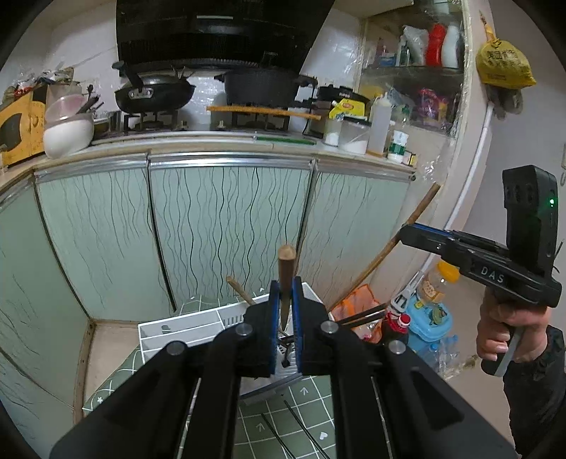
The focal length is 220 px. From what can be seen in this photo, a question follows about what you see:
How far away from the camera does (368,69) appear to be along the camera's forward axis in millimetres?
876

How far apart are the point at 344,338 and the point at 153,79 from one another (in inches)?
31.18

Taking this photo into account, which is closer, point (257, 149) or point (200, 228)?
point (257, 149)

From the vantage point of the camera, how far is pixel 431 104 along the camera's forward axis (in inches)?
24.50

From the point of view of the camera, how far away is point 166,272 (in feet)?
2.079

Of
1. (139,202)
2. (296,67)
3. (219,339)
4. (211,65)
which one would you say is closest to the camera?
(219,339)

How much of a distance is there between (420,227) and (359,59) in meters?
1.267

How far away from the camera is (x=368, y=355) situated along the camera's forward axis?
6.6 centimetres

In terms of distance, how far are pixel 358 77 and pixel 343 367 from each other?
1356 mm

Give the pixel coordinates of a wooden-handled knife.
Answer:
(286, 268)

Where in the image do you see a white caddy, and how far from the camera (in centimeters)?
(184, 327), 21.9 centimeters

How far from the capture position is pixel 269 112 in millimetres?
637

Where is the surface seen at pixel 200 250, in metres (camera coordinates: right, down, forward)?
(-0.255, 0.048, 0.634)

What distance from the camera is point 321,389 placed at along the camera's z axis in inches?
12.99

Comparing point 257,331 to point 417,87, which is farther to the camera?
point 417,87

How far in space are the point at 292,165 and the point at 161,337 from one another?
51.3 centimetres

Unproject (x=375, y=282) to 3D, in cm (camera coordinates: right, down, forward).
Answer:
(44.4, 23.0, 97.0)

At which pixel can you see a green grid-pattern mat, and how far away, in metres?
(283, 421), 0.268 metres

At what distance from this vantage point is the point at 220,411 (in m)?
0.041

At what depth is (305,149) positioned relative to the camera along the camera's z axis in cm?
56.3
